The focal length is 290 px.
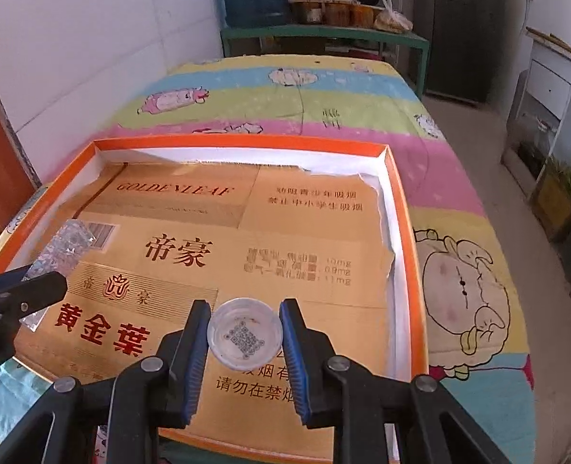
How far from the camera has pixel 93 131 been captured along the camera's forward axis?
1.203 ft

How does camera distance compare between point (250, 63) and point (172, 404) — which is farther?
point (250, 63)

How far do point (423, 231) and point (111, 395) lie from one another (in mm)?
220

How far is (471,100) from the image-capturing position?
1767 mm

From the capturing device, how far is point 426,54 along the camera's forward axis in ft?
2.931

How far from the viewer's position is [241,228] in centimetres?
20.4

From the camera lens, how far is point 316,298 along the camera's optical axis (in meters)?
0.169

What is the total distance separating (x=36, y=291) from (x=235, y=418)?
126mm

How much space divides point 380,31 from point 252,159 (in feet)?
3.432

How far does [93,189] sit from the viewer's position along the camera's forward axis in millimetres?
245

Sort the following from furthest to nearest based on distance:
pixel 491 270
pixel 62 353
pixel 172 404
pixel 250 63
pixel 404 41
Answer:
1. pixel 404 41
2. pixel 250 63
3. pixel 491 270
4. pixel 62 353
5. pixel 172 404

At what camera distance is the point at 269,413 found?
12.6 centimetres

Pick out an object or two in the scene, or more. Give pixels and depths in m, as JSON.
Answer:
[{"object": "QR code sticker", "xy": [245, 337], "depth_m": 0.116}]

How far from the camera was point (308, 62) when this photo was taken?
53.2cm

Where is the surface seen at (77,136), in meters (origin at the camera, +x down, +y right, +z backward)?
(-0.144, -0.300, -0.334)

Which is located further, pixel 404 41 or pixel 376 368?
pixel 404 41

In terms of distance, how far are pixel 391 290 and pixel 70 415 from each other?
172 mm

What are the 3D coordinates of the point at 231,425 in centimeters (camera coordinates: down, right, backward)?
(9.6, -2.4, -12.0)
